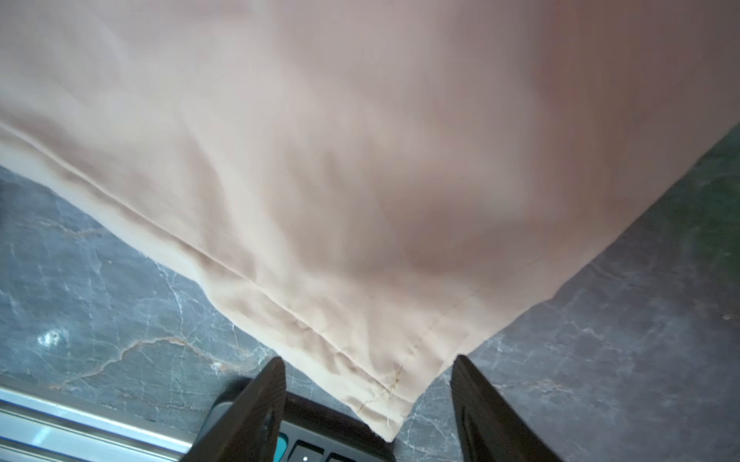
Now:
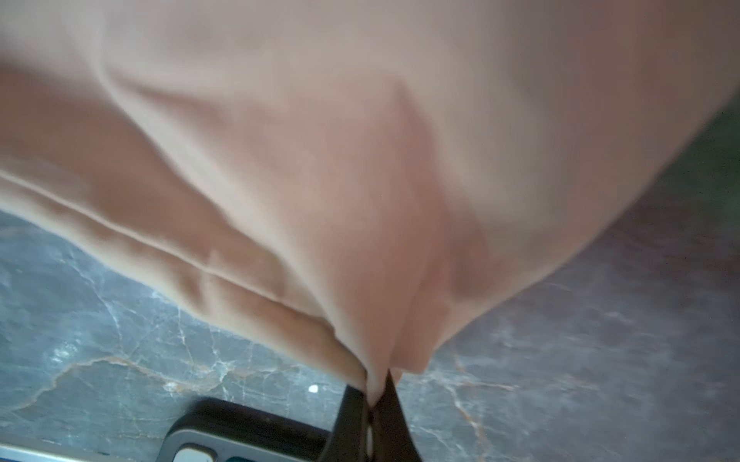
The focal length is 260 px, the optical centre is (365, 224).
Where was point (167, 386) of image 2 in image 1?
[213, 365]
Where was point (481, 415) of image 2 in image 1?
hidden
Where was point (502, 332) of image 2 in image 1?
[495, 339]
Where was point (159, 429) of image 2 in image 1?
[201, 402]
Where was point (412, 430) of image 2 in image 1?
[414, 418]
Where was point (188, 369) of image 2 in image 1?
[233, 351]
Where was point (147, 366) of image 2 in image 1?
[199, 347]
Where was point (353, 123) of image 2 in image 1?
[390, 166]
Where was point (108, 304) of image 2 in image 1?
[176, 293]
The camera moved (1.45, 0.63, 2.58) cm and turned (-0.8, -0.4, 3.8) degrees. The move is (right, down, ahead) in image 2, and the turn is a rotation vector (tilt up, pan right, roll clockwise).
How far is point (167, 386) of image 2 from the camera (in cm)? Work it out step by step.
In image 1: (213, 365)
Lens distortion: small, but non-square pixels can throw off triangulation
Depth ≈ 12.4 cm
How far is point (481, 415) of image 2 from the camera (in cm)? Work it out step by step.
In image 1: hidden, so can't triangulate
Depth ≈ 14.0 cm
